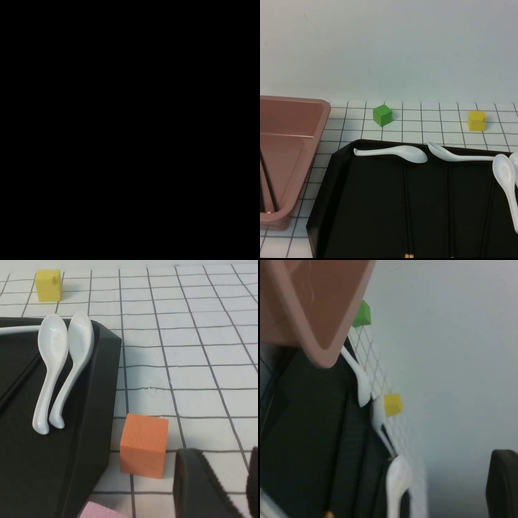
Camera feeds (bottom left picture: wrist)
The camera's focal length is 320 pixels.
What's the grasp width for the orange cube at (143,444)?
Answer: 3.7 cm
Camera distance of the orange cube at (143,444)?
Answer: 26.9 cm
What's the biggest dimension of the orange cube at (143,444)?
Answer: 5.3 cm
